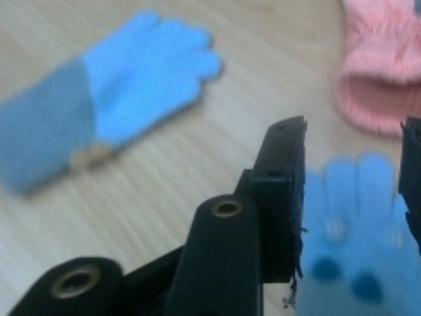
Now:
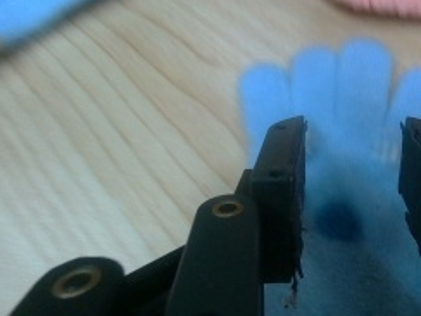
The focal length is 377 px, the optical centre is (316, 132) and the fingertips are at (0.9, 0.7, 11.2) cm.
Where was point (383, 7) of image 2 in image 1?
[387, 131]
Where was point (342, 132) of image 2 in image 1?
[363, 224]
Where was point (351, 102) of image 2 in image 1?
[368, 202]
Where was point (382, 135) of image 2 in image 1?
[390, 228]
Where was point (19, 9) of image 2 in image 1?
[123, 121]
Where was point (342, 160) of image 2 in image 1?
[364, 244]
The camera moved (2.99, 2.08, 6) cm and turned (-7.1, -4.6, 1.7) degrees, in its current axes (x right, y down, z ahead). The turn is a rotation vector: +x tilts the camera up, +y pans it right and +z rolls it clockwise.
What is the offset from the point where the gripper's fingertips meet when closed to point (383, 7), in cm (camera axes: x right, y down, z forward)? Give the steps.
Same point in image 1: (387, 131)
Lens distortion: small
Without the rotation = (387, 131) rotated by (7.1, 4.6, -1.7) degrees = (419, 81)
Disparity in y = 81 - 7 = 74 px
Pixels from centre = 81 - 132 = -51 px
Depth = (focal length · move down - pixels from centre · move ahead) / disparity = (377 · 2.08 - (-51) · 6) / 74 = (784.16 - (-306)) / 74 = 1090.16 / 74 = 14.7 cm
Right of the camera = (x - centre x) · depth / focal length = (383 - 316) · 14.7 / 377 = 2.6 cm
Down from the camera = (y - centre y) · depth / focal length = (7 - 132) · 14.7 / 377 = -4.9 cm
From the fingertips = (right, down, depth) - fingertips = (2.6, -4.9, 14.7) - (0.9, 0.7, 11.2) = (1.7, -5.6, 3.5) cm
Would the fingertips close on that exact spot? no
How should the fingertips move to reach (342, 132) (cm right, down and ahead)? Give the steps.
Same point in image 1: (363, 224)
Lens distortion: small
Without the rotation = (363, 224) rotated by (7.1, 4.6, -1.7) degrees = (395, 175)
Disparity in x = 395 - 342 = 53 px
Pixels from centre = 395 - 316 = 79 px
Depth = (focal length · move right - pixels from centre · move ahead) / disparity = (377 · 2.99 - 79 · 6) / 53 = (1127.23 - 474) / 53 = 653.23 / 53 = 12.3 cm
Right of the camera = (x - centre x) · depth / focal length = (342 - 316) · 12.3 / 377 = 0.8 cm
Down from the camera = (y - centre y) · depth / focal length = (132 - 132) · 12.3 / 377 = 0.0 cm
From the fingertips = (right, down, depth) - fingertips = (0.8, 0.0, 12.3) - (0.9, 0.7, 11.2) = (-0.1, -0.7, 1.1) cm
Would the fingertips close on that exact spot? maybe
